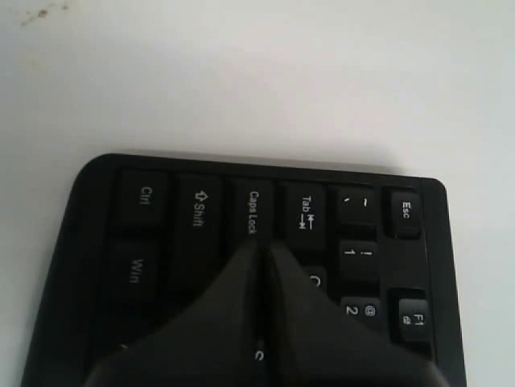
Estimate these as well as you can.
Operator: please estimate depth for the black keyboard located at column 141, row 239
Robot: I'd estimate 13.2 centimeters.
